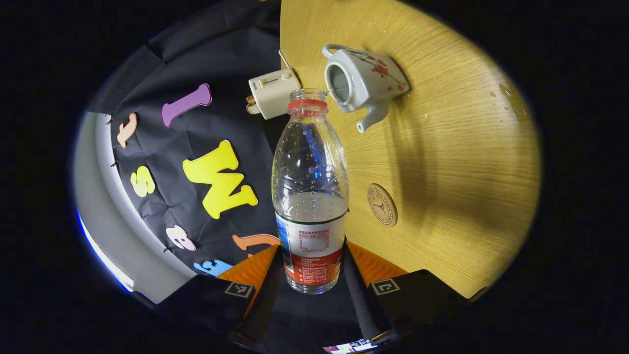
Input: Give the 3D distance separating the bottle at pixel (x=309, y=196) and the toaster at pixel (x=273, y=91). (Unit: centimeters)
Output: 43.7 cm
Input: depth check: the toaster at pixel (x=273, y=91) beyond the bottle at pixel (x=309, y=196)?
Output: Yes
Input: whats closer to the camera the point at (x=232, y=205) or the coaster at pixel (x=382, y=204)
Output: The coaster at pixel (x=382, y=204)
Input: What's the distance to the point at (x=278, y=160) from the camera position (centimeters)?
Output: 10.2 cm
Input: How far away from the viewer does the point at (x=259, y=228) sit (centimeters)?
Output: 69.5 cm
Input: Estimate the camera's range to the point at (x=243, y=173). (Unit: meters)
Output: 0.637 m
